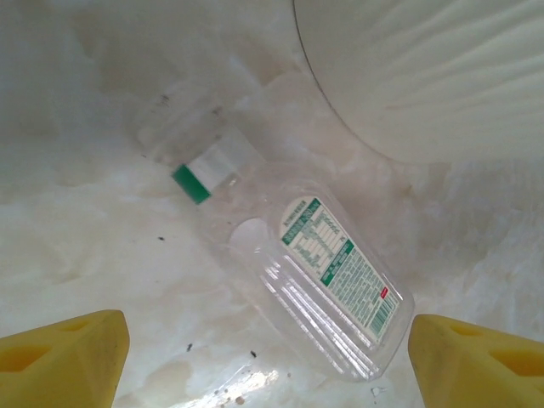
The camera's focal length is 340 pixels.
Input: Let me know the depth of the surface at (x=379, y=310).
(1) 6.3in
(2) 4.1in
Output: 1
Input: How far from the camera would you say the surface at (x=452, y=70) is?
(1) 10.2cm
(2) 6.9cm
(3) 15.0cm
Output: 3
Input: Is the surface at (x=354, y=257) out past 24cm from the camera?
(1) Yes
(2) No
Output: 2
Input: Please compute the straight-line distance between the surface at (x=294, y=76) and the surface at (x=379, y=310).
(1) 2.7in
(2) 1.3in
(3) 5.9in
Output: 3
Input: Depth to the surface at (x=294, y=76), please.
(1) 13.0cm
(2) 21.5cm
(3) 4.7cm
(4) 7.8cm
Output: 2
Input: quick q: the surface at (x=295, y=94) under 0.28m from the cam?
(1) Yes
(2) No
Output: 1
